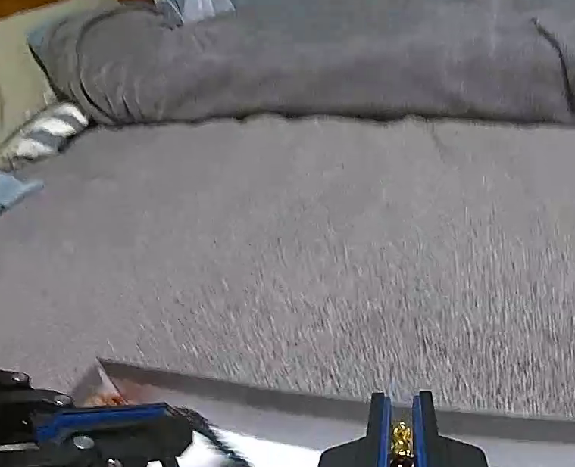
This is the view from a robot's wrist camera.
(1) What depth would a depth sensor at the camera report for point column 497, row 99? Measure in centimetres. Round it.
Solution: 50 cm
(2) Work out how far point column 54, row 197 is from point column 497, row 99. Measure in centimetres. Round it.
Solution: 63 cm
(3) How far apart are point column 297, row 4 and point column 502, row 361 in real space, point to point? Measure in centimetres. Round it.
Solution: 115 cm
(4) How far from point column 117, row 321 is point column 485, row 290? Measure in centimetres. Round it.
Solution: 26 cm
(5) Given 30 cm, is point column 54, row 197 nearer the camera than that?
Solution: no
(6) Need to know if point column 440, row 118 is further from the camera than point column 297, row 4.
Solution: no
